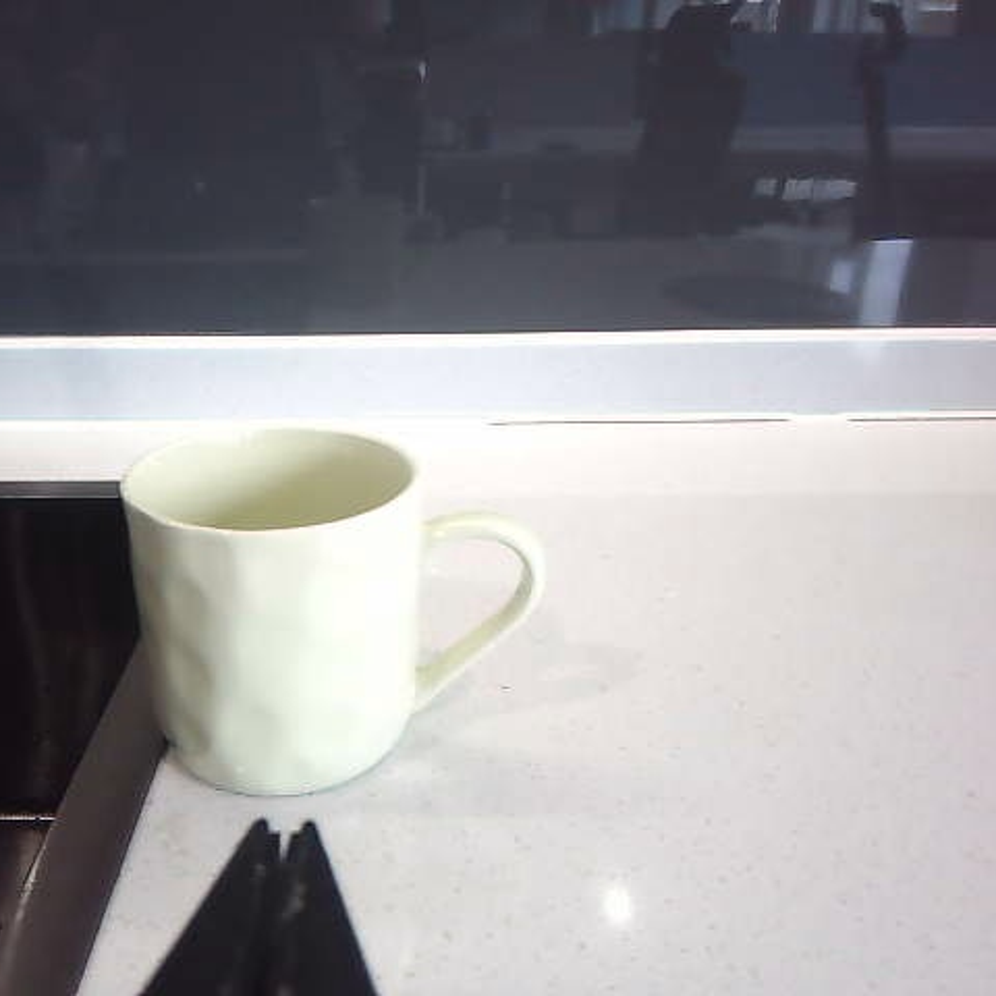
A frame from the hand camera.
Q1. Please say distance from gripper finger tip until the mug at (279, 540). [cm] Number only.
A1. 14.8

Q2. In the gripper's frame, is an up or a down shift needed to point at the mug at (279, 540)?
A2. down

